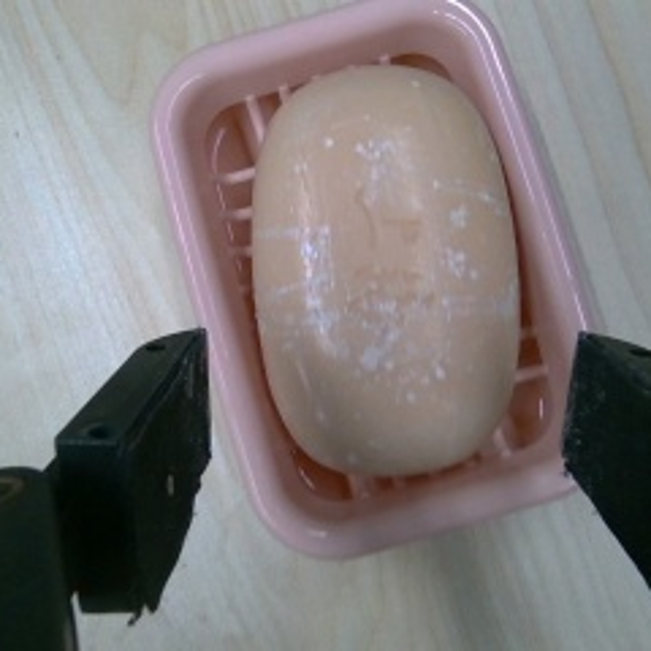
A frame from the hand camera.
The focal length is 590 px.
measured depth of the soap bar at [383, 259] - 121 mm
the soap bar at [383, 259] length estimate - 89 mm
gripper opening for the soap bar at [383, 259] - 57 mm
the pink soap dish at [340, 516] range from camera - 132 mm
